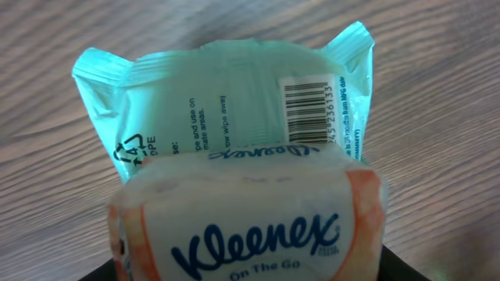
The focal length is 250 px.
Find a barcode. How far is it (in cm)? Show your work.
Location: (308, 129)
Edges: (306, 76), (308, 142)
Size in the image = sqrt((308 - 306)^2 + (142 - 76)^2) = 66 px
Actual size ≈ 1.7 cm
Distance = focal length * actual size / size in the image = 250 * 1.7 / 66 = 6.4 cm
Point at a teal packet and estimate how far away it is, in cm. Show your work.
Location: (238, 93)
Edges: (90, 117), (371, 89)
Size in the image = sqrt((371 - 90)^2 + (117 - 89)^2) = 282 px
Actual size ≈ 7.5 cm
Distance = focal length * actual size / size in the image = 250 * 7.5 / 282 = 6.6 cm
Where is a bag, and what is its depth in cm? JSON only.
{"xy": [252, 213], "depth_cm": 4.8}
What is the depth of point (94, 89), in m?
0.063
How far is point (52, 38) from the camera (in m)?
0.158
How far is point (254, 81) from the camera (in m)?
0.066
